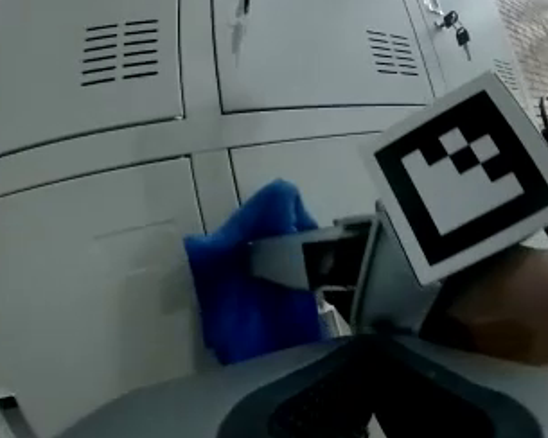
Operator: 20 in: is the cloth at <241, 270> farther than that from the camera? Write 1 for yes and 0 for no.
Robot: 0
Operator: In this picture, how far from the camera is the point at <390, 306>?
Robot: About 10.8 cm.
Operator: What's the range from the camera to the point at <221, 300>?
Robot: About 19.8 cm.
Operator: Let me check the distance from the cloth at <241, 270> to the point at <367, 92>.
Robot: About 22.2 cm.
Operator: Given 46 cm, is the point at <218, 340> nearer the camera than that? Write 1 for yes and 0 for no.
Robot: 1
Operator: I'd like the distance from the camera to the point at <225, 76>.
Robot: About 23.6 cm.
